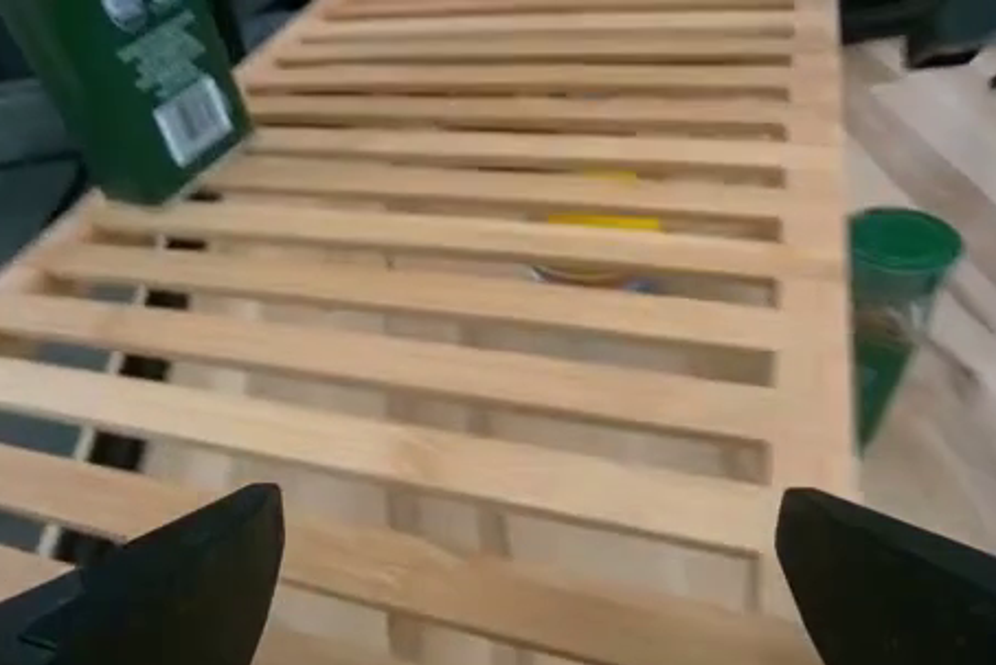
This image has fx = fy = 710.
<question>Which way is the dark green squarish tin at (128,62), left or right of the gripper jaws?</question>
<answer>Left.</answer>
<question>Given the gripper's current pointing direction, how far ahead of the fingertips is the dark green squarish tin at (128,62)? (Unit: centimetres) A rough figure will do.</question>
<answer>15 cm.</answer>
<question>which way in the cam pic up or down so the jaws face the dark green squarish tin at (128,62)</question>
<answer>Up.</answer>
